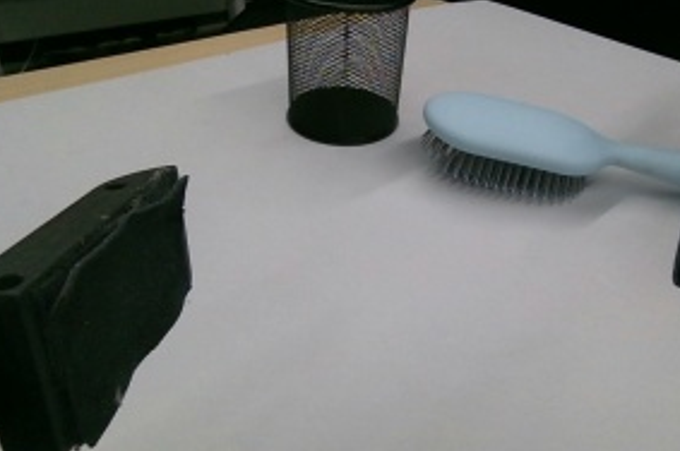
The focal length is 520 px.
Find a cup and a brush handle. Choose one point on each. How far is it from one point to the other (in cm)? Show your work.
Cup: at (361, 17), depth: about 31.2 cm
Brush handle: at (666, 164), depth: about 33.0 cm
Difference across the image: about 21.1 cm
Depth difference = 33.0 - 31.2 = 1.8 cm
Total distance = sqrt(difference across the image^2 + depth difference^2) = sqrt(21.1^2 + 1.8^2) = 21.2 cm
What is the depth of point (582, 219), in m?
0.320
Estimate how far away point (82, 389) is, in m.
0.063
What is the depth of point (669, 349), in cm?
24.1
